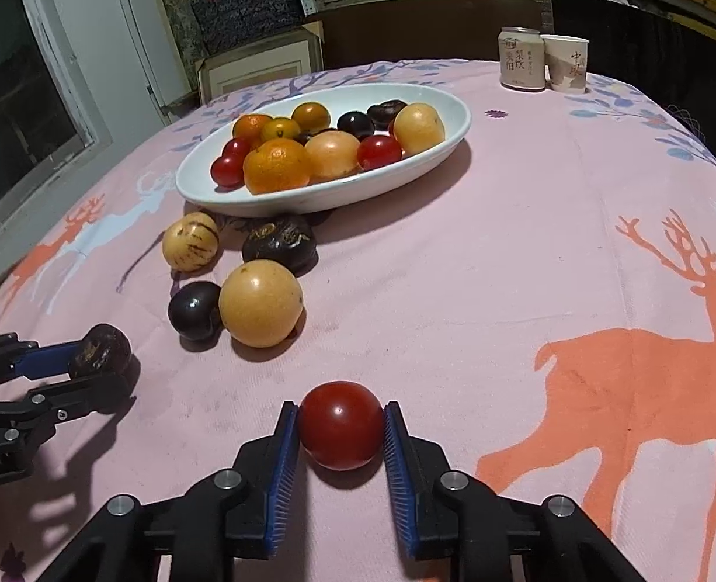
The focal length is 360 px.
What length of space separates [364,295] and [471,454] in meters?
0.10

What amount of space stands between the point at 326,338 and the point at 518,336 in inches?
3.46

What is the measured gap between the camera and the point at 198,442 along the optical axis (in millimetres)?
137

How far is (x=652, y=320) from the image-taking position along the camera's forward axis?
0.13 meters

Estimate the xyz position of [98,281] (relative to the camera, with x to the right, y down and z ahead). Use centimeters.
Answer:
(-22.2, -1.3, 25.2)

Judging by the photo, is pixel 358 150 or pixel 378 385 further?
pixel 358 150

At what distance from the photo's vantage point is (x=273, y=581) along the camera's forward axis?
0.09 meters

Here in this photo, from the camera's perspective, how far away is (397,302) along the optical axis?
17.5 centimetres

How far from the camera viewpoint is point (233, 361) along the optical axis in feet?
0.55

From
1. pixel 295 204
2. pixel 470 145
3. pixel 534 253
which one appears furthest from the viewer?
pixel 470 145

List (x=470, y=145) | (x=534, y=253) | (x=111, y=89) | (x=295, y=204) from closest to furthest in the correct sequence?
(x=534, y=253) < (x=295, y=204) < (x=470, y=145) < (x=111, y=89)

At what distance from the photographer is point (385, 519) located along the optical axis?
4.11 inches

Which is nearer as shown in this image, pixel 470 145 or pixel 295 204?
pixel 295 204

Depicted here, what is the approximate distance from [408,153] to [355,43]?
126.1cm

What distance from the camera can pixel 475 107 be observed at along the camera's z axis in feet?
1.19

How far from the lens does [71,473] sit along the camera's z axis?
0.420 feet

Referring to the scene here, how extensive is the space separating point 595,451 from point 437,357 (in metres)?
0.08

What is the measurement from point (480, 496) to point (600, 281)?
144 millimetres

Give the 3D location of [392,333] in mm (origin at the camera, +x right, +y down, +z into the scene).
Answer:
(16, 19, 162)

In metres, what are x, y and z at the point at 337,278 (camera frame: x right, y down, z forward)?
(-0.011, -0.007, 0.195)

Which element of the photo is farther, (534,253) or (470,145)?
(470,145)

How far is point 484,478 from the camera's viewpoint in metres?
0.11

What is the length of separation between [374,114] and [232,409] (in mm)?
284
